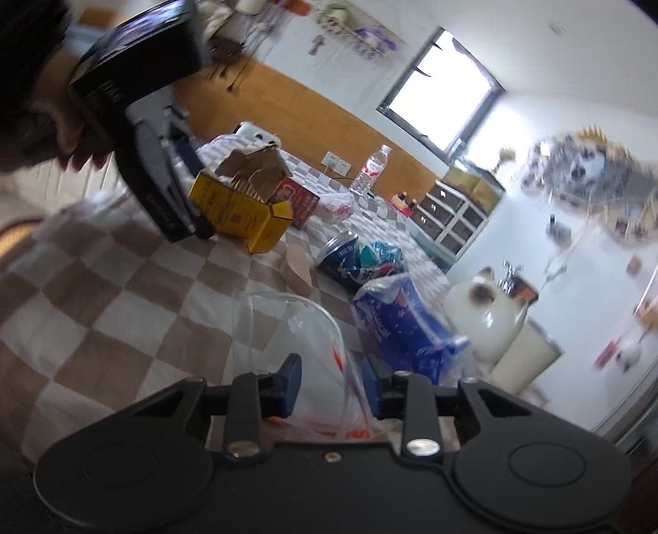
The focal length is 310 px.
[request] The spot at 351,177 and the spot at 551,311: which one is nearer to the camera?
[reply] Should be the spot at 551,311.
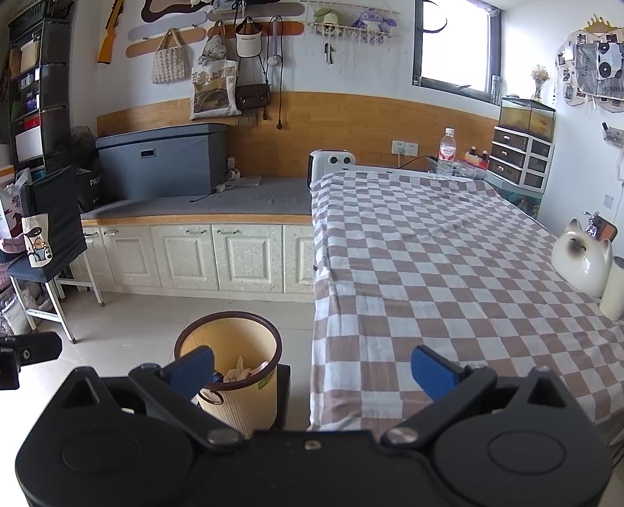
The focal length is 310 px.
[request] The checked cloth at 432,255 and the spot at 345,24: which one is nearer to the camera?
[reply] Should be the checked cloth at 432,255.
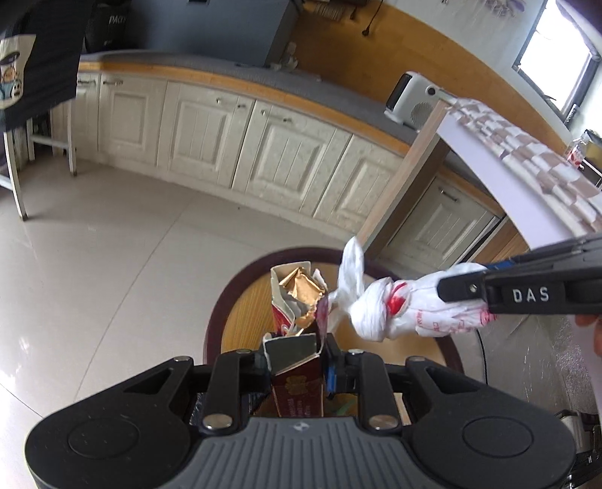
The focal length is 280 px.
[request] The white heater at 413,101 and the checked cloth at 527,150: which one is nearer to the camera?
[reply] Should be the checked cloth.
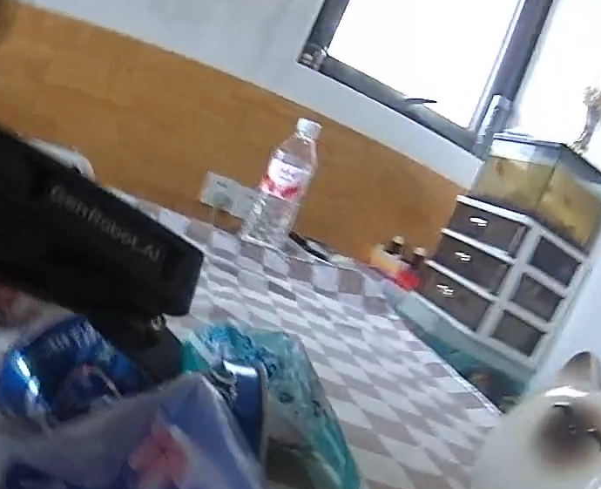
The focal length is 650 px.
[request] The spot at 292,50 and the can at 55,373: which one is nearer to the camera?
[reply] Should be the can at 55,373.
